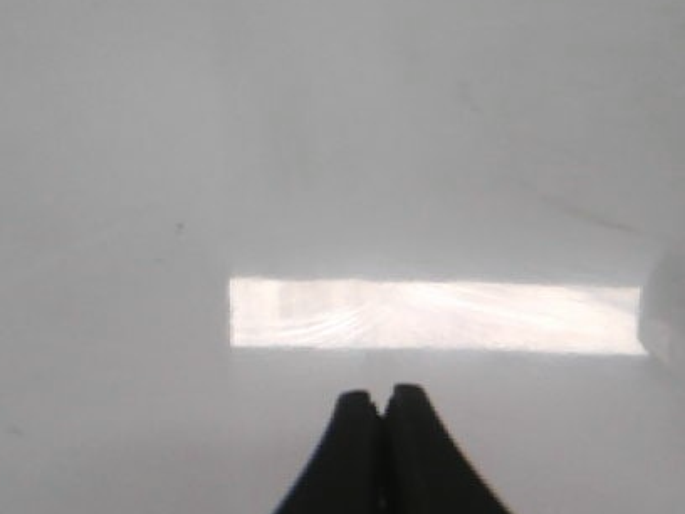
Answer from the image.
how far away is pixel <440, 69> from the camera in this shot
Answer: Roughly 26.5 cm.
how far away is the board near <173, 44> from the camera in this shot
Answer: Roughly 27.4 cm.
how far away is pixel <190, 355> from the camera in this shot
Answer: Roughly 21.9 cm.
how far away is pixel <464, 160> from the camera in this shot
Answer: Roughly 24.7 cm.
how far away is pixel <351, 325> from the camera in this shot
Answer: Roughly 22.1 cm.
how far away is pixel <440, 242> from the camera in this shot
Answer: Roughly 23.3 cm.
